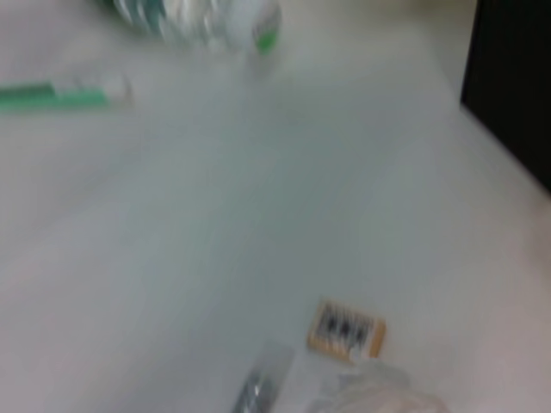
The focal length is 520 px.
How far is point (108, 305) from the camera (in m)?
0.281
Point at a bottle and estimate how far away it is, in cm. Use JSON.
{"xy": [198, 13], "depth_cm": 30.7}
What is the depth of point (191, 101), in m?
0.330
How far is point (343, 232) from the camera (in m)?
0.274
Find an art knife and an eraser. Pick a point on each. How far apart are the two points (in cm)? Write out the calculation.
Art knife: at (61, 95), depth ~ 33.1 cm
Eraser: at (346, 329), depth ~ 24.2 cm
Difference across the image ~ 21.1 cm
Depth difference = 33.1 - 24.2 = 8.9 cm
Distance = sqrt(difference across the image**2 + depth difference**2) = sqrt(21.1**2 + 8.9**2) = 22.9 cm
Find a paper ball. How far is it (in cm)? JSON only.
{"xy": [380, 393], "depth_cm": 23.5}
